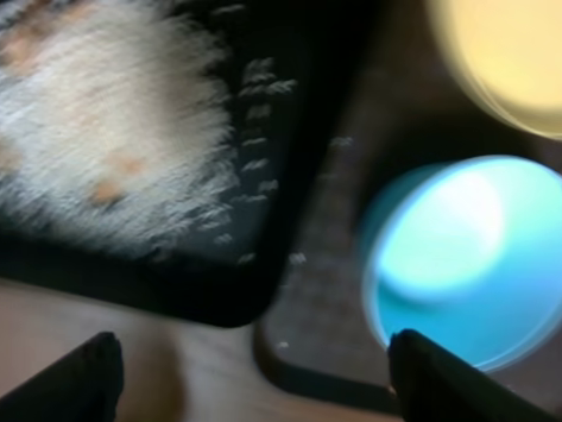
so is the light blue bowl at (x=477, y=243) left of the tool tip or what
No.

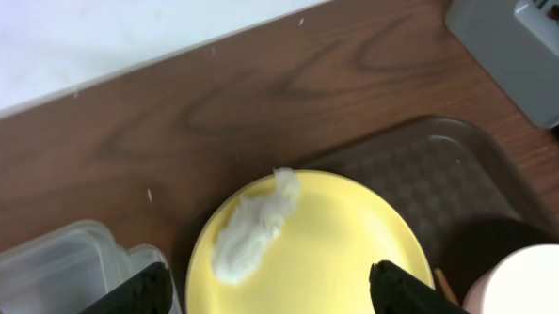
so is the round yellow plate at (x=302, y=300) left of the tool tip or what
No.

